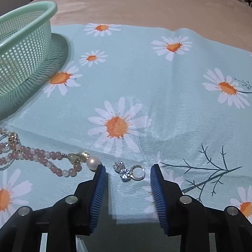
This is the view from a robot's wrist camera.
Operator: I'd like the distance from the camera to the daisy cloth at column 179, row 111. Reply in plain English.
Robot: The image puts the daisy cloth at column 179, row 111 at a depth of 145 mm.
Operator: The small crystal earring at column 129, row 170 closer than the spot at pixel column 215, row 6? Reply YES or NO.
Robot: YES
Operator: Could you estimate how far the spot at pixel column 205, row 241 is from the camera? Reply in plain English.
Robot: From the lens, the spot at pixel column 205, row 241 is about 47 mm away.
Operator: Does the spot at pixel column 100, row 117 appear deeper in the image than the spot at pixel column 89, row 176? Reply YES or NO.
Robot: YES
